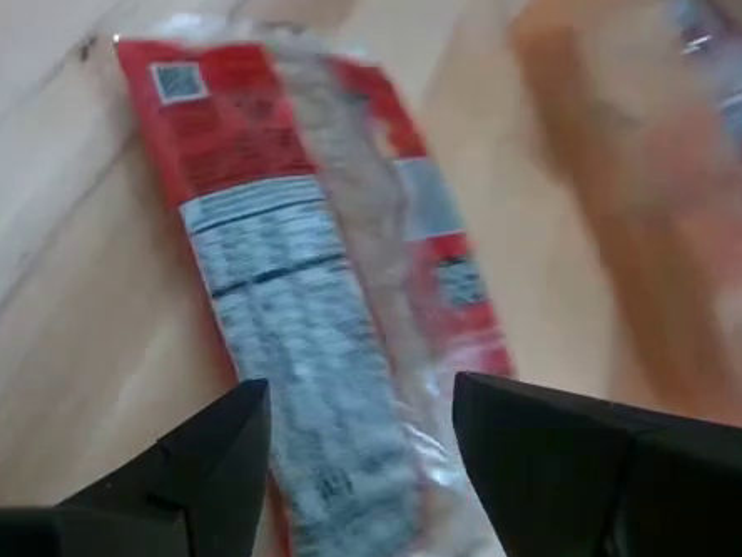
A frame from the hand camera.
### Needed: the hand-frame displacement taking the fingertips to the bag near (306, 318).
1.1 centimetres to the left, 0.4 centimetres up and 3.5 centimetres forward

